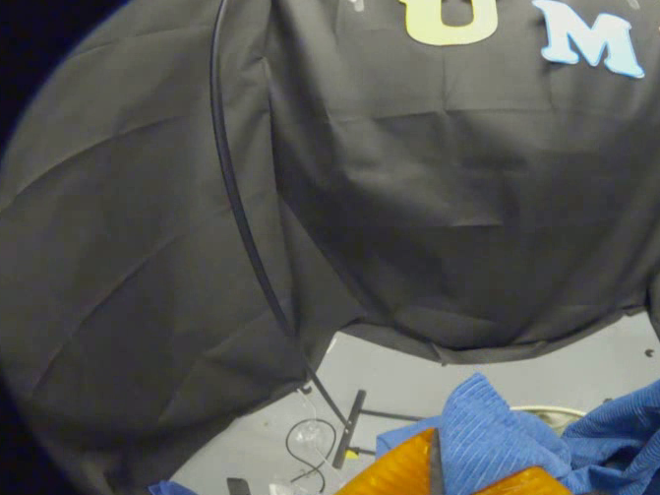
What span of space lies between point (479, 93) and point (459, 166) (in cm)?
23.0

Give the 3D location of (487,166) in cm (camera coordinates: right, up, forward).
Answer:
(38.4, 24.3, 70.5)

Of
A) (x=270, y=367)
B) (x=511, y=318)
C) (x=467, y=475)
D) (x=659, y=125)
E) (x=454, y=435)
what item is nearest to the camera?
(x=467, y=475)

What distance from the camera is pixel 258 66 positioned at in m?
0.932

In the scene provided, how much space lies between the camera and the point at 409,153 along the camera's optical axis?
79.9 cm

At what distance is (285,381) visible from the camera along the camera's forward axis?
1142 millimetres

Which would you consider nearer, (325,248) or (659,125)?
(659,125)

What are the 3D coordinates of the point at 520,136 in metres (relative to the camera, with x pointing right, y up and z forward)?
(0.442, 0.329, 0.629)

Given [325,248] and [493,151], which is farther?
[325,248]

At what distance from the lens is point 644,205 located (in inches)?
20.83

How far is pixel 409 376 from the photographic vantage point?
3.398 ft

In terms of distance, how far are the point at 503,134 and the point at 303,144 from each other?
0.579 metres

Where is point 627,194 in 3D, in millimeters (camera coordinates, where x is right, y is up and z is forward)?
(761, 188, 547)

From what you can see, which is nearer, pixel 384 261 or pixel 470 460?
pixel 470 460

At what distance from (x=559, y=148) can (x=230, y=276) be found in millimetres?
1028

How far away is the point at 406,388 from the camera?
3.291 feet

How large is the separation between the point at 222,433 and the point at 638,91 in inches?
76.02

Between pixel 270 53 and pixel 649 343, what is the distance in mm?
1945

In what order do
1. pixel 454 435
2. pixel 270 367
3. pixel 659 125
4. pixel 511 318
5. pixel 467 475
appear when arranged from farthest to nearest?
1. pixel 270 367
2. pixel 511 318
3. pixel 659 125
4. pixel 454 435
5. pixel 467 475

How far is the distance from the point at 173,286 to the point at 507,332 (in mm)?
1110

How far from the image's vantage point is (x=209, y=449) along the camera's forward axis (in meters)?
1.001

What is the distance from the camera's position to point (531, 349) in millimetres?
919

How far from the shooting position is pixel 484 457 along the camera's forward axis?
0.256 feet
